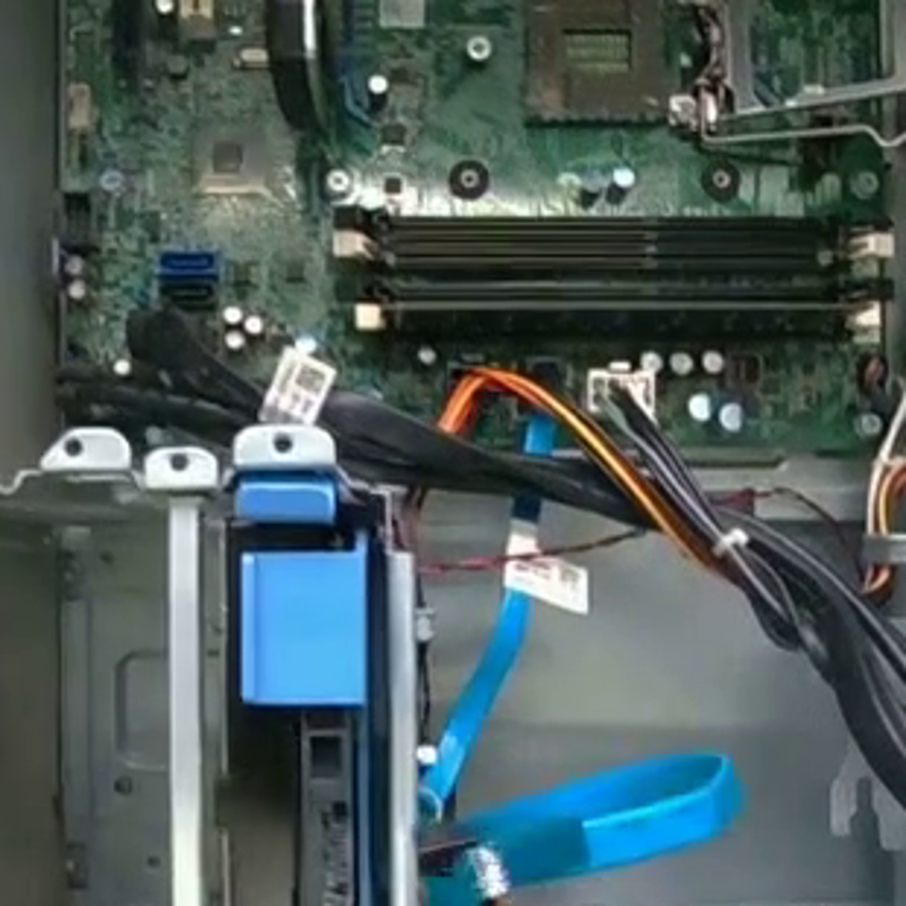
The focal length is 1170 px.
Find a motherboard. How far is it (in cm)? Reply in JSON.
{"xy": [428, 112], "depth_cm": 34.3}
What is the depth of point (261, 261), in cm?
34.1
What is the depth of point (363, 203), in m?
0.342
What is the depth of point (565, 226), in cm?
33.6
